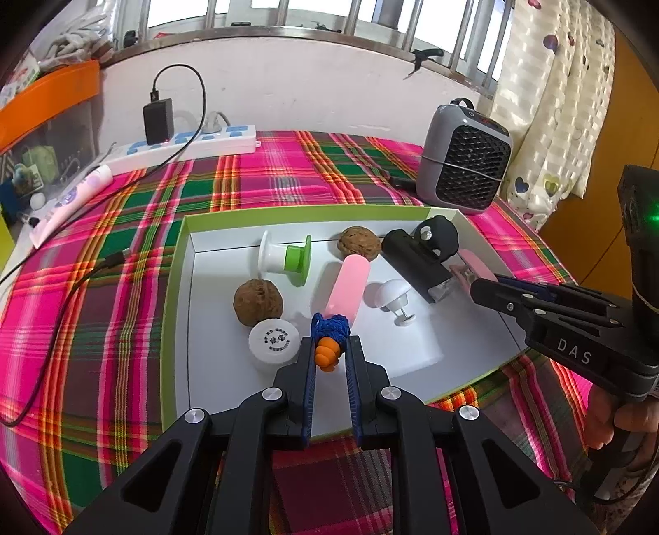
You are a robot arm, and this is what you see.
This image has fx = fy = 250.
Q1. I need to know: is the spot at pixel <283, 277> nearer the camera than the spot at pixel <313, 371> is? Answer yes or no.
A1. no

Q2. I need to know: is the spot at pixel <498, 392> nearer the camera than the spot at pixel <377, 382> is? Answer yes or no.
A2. no

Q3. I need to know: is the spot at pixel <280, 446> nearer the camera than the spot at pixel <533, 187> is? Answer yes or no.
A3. yes

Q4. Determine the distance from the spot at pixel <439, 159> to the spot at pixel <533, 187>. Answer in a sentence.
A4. I'd say 59.6 centimeters.

